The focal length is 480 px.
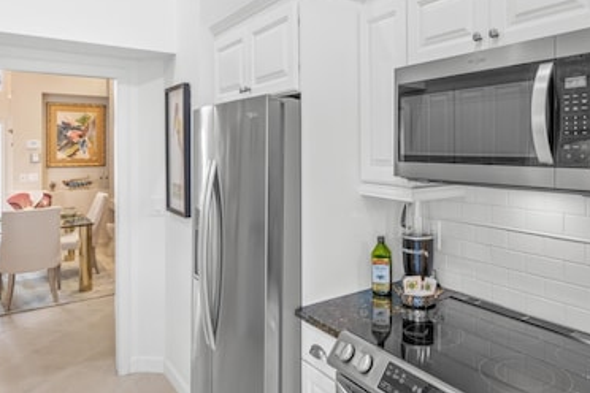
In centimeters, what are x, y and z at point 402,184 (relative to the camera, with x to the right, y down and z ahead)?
(44, -5, 189)

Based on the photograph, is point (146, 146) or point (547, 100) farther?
point (146, 146)

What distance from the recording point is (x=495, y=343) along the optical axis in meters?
1.61

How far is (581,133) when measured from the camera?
1.12 metres

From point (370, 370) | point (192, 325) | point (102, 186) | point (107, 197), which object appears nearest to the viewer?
point (370, 370)

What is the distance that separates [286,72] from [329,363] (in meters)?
1.19

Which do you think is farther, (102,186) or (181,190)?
(102,186)

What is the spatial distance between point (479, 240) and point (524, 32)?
37.0 inches

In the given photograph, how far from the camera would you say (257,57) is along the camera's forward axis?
2.32 m

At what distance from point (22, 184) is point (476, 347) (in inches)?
275

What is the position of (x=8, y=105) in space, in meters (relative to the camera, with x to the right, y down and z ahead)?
(-3.77, -1.26, 6.96)

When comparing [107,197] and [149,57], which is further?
[107,197]

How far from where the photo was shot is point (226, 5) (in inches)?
115

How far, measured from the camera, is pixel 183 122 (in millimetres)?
3063

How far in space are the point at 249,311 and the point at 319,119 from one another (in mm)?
859

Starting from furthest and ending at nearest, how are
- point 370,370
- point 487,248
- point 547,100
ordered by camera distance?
1. point 487,248
2. point 370,370
3. point 547,100

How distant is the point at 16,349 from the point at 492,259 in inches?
149

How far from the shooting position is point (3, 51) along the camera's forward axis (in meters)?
3.21

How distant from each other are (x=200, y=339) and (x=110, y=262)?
4634 mm

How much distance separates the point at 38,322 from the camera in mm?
4742

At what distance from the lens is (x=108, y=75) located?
3.56 meters

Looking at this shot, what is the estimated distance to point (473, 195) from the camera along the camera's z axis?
6.44 feet

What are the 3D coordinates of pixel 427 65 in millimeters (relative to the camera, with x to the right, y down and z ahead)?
(466, -460, 1591)
